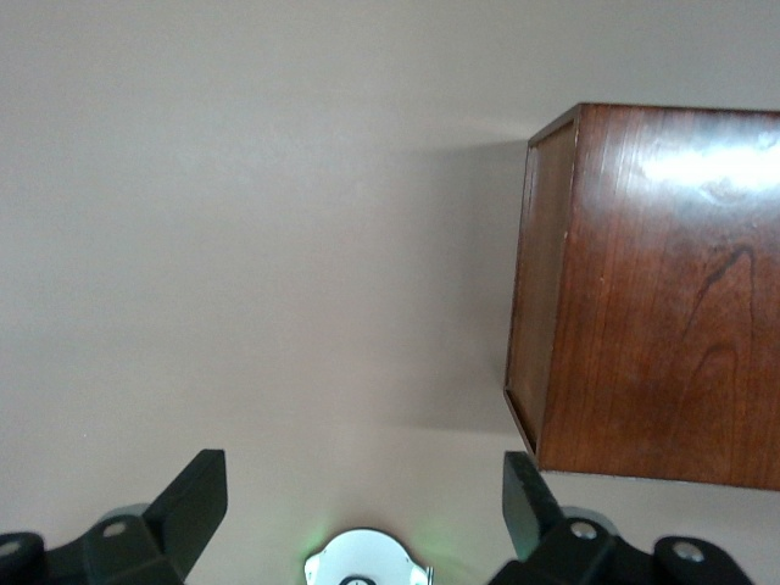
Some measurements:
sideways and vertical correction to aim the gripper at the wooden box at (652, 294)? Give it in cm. 24.2cm to the right, 4.3cm up.
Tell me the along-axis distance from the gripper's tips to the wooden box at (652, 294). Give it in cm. ~26.2cm.
